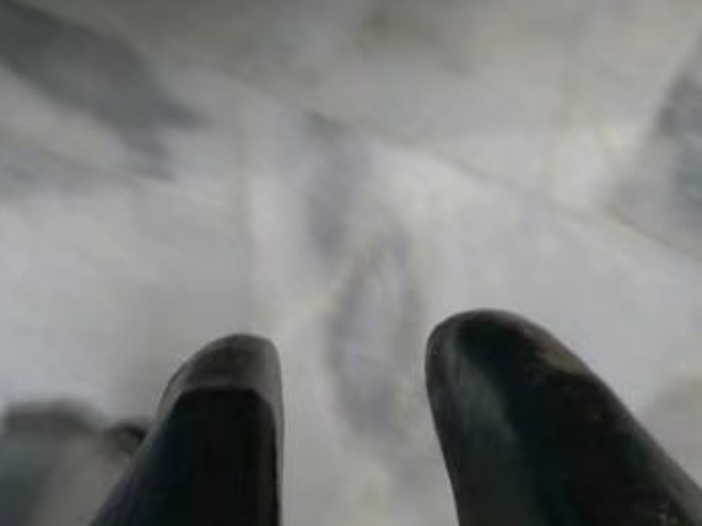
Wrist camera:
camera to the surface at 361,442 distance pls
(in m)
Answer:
That's 0.66 m.
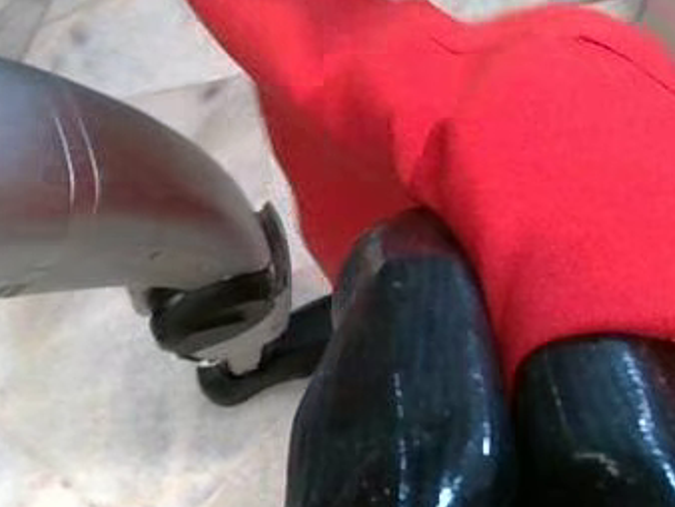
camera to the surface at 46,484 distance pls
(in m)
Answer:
That's 0.89 m.
